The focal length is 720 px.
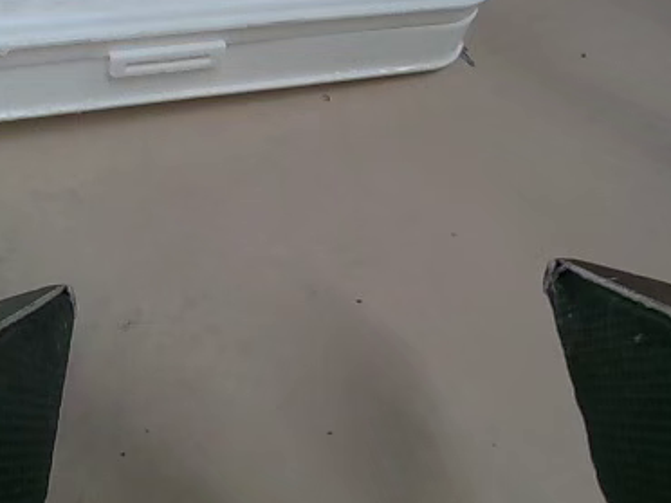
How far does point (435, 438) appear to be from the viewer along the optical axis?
5.24 inches

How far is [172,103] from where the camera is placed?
0.567 feet

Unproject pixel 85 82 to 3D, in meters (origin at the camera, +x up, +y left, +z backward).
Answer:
(0.038, 0.056, -0.155)

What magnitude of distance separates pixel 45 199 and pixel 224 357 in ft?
0.17

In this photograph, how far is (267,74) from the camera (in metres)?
0.18

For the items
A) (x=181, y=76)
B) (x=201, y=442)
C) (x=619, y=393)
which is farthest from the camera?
(x=181, y=76)

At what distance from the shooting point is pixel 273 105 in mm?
183

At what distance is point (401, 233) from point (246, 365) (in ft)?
0.17

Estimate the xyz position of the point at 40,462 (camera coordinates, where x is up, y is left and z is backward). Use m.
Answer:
(-0.025, 0.035, -0.080)

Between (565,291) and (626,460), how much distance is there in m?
0.02

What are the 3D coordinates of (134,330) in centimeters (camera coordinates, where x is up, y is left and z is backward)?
(-1.5, 3.8, -13.3)

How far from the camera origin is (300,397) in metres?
0.13

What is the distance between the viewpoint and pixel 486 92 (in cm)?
21.0

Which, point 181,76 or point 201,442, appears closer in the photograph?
point 201,442

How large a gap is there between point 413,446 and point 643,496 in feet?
0.18

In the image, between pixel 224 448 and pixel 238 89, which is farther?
pixel 238 89

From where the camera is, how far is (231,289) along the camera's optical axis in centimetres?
14.5

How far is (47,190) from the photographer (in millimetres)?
147

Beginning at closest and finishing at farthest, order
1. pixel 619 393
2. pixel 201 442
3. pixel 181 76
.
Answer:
1. pixel 619 393
2. pixel 201 442
3. pixel 181 76

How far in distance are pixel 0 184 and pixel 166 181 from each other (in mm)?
36

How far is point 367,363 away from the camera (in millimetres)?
142

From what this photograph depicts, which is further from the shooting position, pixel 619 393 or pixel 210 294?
pixel 210 294

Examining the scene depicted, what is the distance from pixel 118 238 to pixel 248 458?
54 mm
